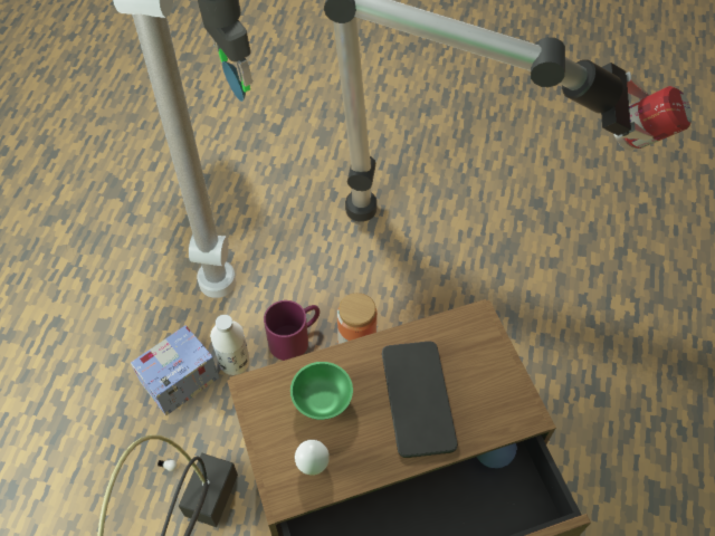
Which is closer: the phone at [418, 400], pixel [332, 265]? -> phone at [418, 400]
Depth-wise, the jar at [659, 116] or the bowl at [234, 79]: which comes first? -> jar
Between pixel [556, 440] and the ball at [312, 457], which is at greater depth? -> pixel [556, 440]
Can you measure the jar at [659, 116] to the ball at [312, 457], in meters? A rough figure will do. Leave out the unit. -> 0.8
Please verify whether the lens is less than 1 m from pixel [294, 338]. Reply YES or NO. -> NO
